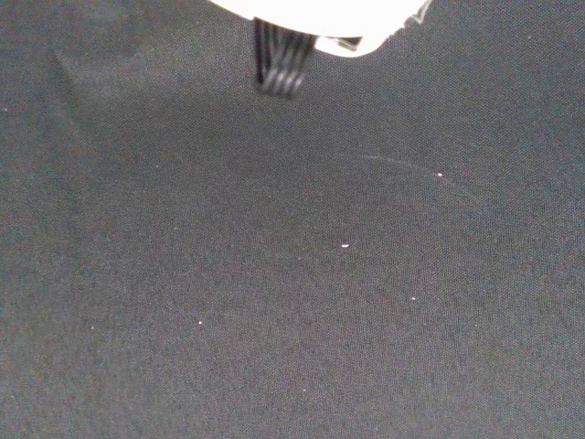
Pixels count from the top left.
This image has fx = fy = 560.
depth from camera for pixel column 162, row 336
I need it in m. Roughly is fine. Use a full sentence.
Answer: The distance from the camera to pixel column 162, row 336 is 0.23 metres.
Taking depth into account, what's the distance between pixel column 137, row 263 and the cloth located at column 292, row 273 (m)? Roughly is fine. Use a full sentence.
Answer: The distance separating pixel column 137, row 263 and the cloth located at column 292, row 273 is roughly 0.06 metres.
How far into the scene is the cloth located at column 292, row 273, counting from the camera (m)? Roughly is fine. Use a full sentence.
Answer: The camera depth at the cloth located at column 292, row 273 is 0.23 metres.
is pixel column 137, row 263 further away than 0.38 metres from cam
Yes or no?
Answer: No
